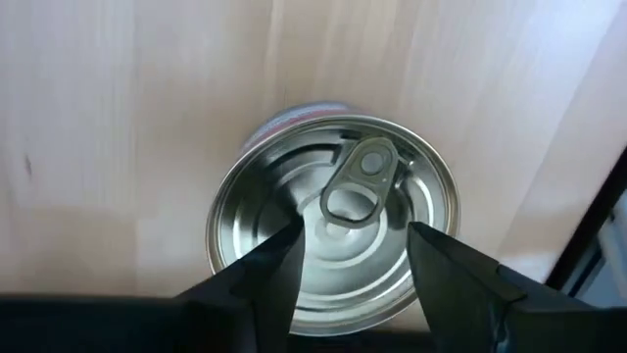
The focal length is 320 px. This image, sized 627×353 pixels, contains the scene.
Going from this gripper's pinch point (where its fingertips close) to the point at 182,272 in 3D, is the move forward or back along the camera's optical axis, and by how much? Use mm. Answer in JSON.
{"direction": "forward", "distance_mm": 33}

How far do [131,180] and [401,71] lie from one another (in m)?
0.11

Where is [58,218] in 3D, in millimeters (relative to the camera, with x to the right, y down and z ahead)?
(-104, 15, 127)

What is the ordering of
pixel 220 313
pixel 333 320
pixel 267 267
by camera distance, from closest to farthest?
1. pixel 220 313
2. pixel 267 267
3. pixel 333 320

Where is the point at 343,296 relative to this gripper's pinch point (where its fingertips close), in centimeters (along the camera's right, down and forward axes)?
(0.1, 2.8, 1.9)

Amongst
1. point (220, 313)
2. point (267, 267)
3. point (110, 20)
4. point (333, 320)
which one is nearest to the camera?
point (220, 313)

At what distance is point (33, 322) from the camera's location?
0.03 metres

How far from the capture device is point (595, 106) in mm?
127

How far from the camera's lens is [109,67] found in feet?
0.34

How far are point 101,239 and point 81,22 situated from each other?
8.4cm

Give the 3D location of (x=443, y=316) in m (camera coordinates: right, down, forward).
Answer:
(0.028, 0.030, 0.069)

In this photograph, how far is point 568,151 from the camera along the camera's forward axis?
0.439 ft

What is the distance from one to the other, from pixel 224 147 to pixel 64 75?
0.06m

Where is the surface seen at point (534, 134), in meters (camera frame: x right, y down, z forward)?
(0.090, -0.019, 0.129)

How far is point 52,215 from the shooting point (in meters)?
0.13

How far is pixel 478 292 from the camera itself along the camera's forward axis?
6.1cm

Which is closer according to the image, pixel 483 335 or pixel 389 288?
pixel 483 335

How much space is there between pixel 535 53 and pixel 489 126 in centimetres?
3.0

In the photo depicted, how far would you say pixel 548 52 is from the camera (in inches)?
4.57

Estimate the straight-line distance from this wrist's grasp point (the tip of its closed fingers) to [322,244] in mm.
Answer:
19

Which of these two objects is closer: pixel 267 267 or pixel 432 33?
pixel 267 267

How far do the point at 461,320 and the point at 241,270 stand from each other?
0.05 m

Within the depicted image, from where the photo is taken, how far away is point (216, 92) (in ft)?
0.36

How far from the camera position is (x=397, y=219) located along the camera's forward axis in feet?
0.43

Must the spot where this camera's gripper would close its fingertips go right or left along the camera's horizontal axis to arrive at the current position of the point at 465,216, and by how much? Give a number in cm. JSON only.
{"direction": "right", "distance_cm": 5.7}

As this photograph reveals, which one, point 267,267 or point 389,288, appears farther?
point 389,288
